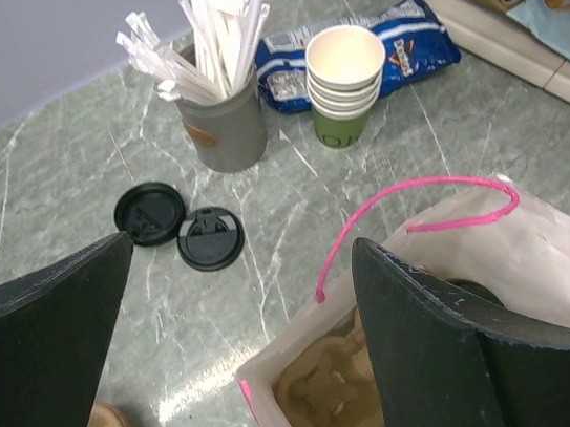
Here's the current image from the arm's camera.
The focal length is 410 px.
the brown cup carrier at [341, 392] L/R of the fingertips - right
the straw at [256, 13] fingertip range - 0.35 m
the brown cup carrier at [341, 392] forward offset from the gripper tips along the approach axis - 0.03 m
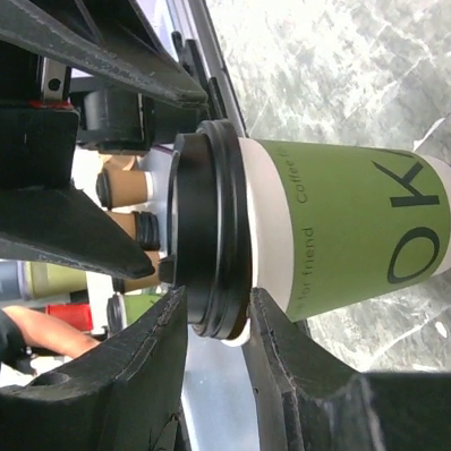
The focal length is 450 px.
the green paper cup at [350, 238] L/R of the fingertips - right
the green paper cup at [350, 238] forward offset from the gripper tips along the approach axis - 0.02 m
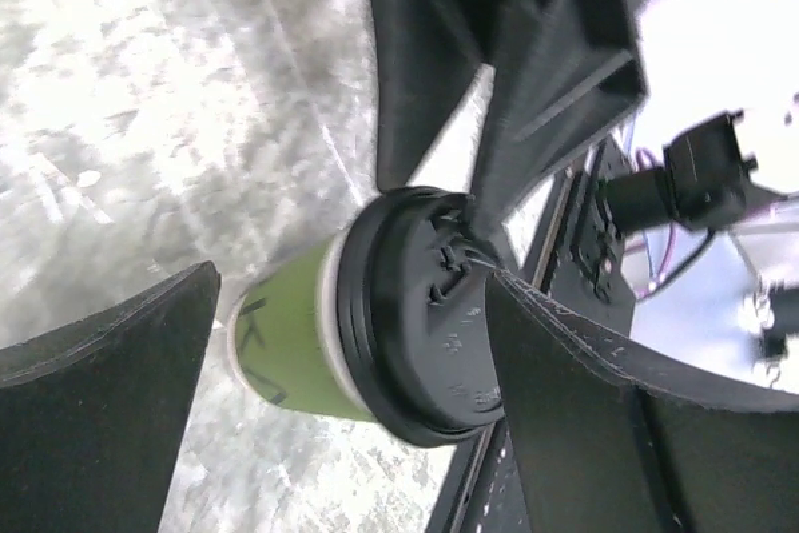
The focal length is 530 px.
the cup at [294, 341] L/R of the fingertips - left
